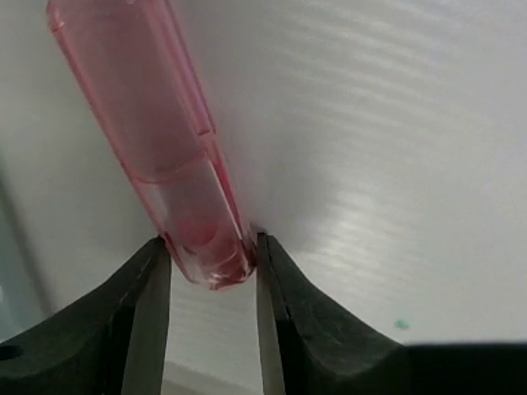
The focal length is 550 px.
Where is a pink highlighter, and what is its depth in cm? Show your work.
Location: (112, 21)
Edge pixels: (79, 81), (184, 43)
Size in the image = √((184 - 79)² + (81 - 43)²) = 112 px
Physical size ≈ 2.5 cm
Distance from the camera = focal length · physical size / size in the image = 550 · 2.5 / 112 = 12.3 cm
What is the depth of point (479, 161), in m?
0.14
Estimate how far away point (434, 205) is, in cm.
14.6
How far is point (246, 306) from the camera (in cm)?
16.2
